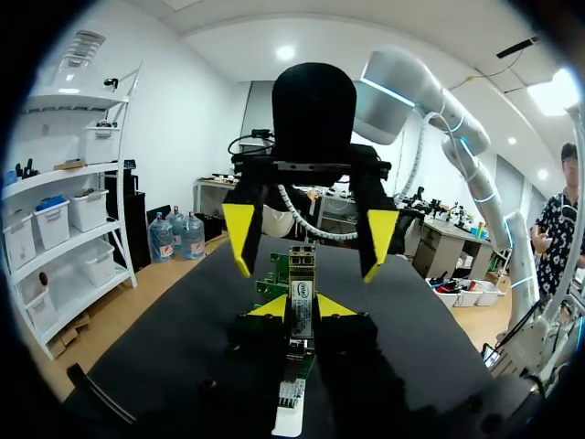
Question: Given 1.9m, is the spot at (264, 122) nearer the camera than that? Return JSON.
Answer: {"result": false}

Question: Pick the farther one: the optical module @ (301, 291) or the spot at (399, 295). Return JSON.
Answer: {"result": "spot at (399, 295)"}

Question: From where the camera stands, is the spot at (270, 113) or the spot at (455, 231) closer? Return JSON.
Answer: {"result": "spot at (455, 231)"}

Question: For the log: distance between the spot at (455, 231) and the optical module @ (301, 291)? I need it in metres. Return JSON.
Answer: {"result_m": 2.40}

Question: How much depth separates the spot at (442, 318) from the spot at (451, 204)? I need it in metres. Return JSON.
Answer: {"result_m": 2.23}

